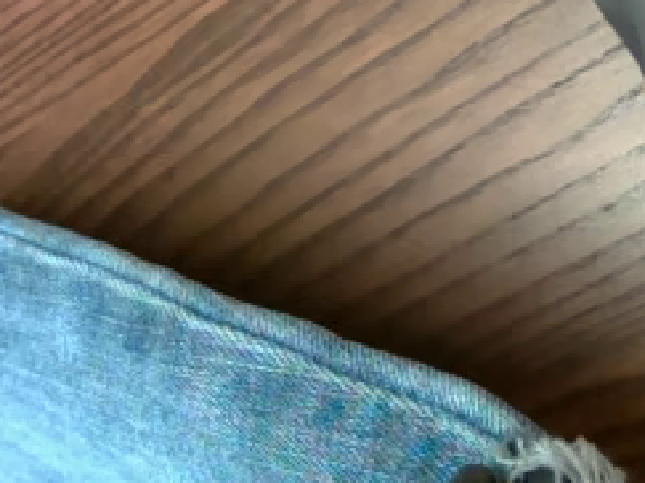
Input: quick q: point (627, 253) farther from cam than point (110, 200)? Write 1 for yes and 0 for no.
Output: 0
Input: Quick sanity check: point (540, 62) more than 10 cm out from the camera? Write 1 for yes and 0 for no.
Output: 1
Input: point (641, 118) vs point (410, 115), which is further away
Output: Point (410, 115).
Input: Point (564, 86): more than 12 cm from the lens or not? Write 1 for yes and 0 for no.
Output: 1
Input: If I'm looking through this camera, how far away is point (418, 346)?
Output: 21.5 cm.
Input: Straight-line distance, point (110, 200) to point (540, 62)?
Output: 12.9 cm.
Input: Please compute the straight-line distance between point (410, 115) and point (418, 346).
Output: 5.7 cm.
